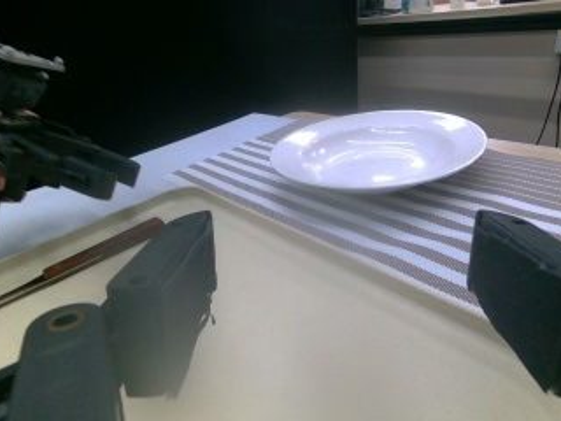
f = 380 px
Question: Which is further off, the point at (41,121) or the point at (370,65)?
Options: the point at (370,65) | the point at (41,121)
Answer: the point at (370,65)

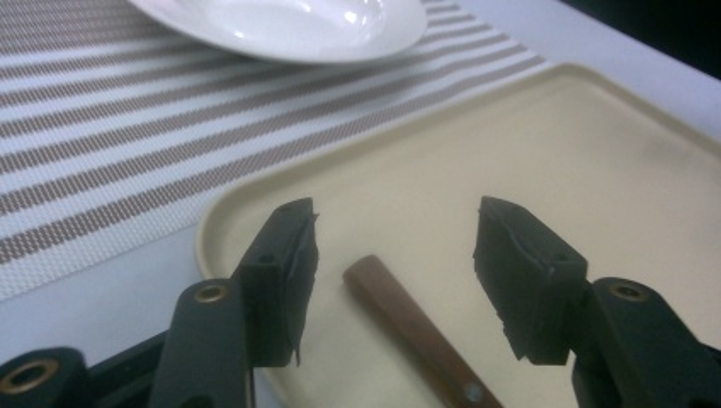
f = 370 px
Question: Which is further off, the point at (476,354) or the point at (490,104)?
Options: the point at (476,354) | the point at (490,104)
Answer: the point at (490,104)

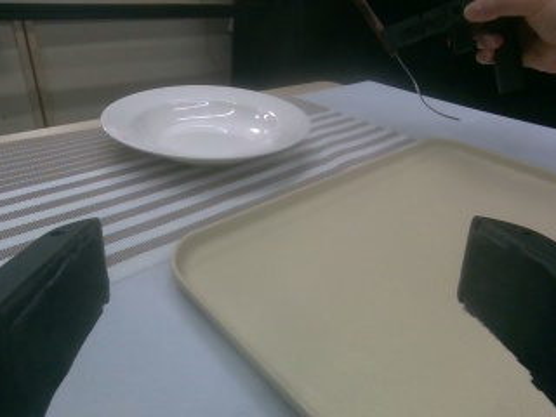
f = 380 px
Question: Which is further off, the white deep plate near (205,122) or the beige tray near (397,261)?
Options: the white deep plate | the beige tray
Answer: the white deep plate

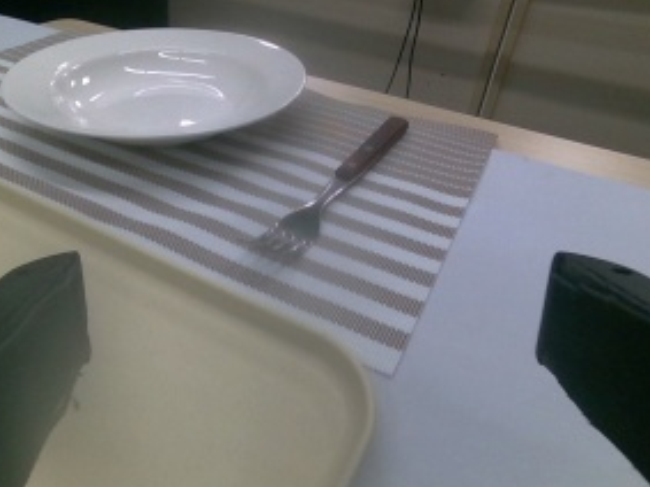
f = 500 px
Question: Which is further off, the plate near (152,79) or the point at (196,465)?
Options: the point at (196,465) | the plate near (152,79)
Answer: the plate near (152,79)

